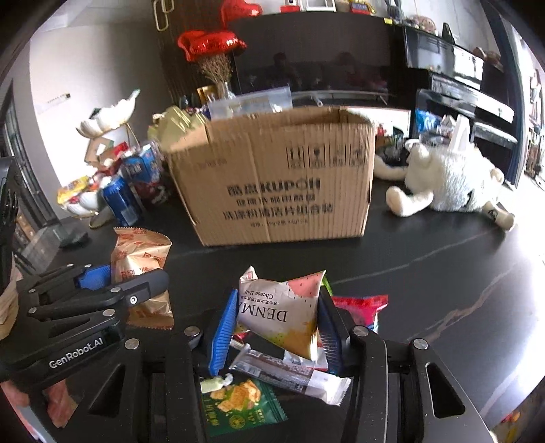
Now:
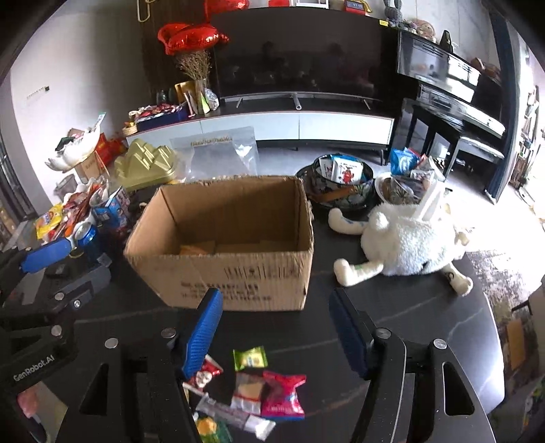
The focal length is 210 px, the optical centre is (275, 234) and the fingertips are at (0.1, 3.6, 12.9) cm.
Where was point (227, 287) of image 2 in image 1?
[284, 187]
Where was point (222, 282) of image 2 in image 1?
[279, 177]
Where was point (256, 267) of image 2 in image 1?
[322, 145]
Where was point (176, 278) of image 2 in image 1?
[223, 180]
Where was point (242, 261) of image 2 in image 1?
[307, 135]
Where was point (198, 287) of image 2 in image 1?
[249, 192]
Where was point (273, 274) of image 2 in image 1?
[338, 158]
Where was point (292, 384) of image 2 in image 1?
[373, 307]
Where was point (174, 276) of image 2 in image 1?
[222, 177]
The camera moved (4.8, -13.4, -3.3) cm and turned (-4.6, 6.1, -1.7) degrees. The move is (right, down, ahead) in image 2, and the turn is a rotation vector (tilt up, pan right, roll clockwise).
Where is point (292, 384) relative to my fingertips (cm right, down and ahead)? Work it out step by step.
In image 1: (373, 307)
Lens distortion: too large to triangulate
Estimated depth ≈ 21.8 cm
Right of the camera ≈ 2.1 cm
Down from the camera ≈ 19.1 cm
From the fingertips = (right, down, depth) - fingertips = (2.1, 19.1, 21.8) - (0.1, 3.6, 12.9) = (2.0, 15.5, 8.9) cm
Between the fingers? no
